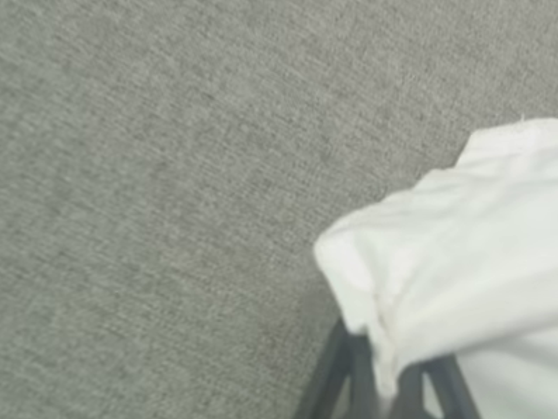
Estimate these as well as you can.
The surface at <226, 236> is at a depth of 16.3 centimeters.
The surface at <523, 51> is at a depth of 22.0 centimeters.
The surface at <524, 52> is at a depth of 22.0 centimeters.
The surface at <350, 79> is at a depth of 19.3 centimeters.
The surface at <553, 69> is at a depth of 22.0 centimeters.
